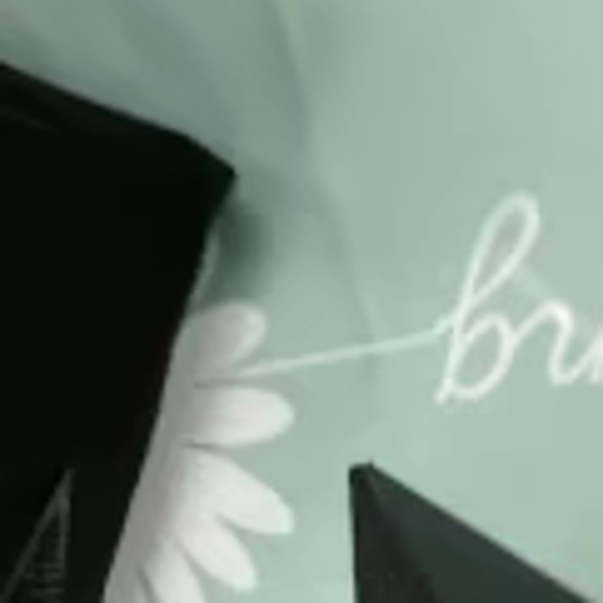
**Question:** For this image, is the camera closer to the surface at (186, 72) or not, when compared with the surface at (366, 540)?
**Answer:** no

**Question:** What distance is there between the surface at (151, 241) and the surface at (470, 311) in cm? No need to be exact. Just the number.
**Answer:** 7

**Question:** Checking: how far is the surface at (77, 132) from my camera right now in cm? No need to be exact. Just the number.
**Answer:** 25

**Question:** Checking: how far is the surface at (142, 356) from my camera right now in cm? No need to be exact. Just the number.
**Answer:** 26

